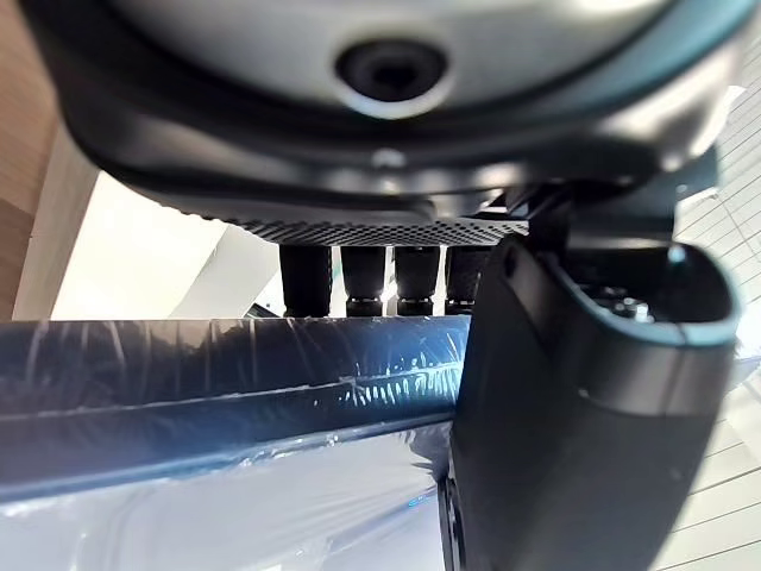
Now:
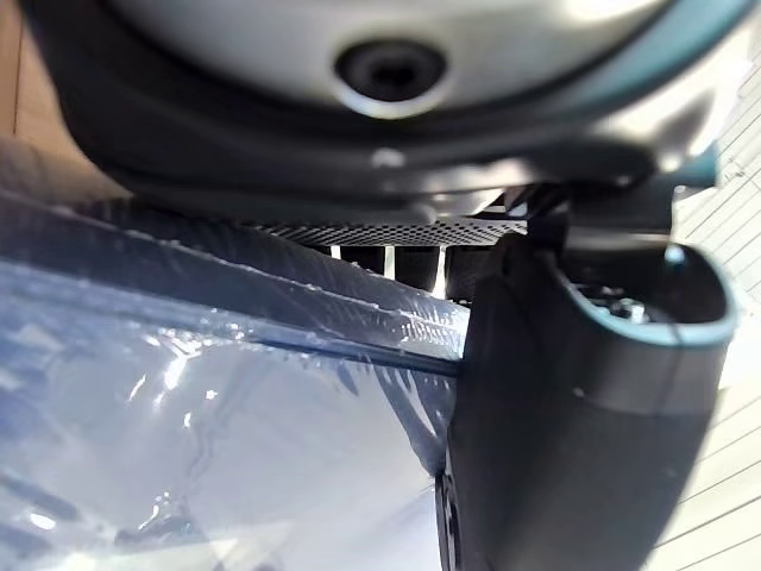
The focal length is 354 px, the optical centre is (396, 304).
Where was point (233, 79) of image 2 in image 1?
on the gripper
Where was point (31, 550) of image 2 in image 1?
out of view
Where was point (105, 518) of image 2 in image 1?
out of view
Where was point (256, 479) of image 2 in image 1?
out of view
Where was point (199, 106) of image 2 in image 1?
on the gripper
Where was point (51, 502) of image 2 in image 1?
out of view
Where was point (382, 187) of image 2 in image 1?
on the gripper
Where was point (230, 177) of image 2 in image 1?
on the gripper
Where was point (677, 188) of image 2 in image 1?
on the gripper
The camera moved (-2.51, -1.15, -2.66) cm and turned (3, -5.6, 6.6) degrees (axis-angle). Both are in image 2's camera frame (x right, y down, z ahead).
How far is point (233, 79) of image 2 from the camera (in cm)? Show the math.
In image 1: it moves with the camera, so can't triangulate
Estimated depth ≈ 4.1 cm
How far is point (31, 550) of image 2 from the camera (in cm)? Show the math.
In image 1: out of view, so can't triangulate
Estimated depth ≈ 6.4 cm
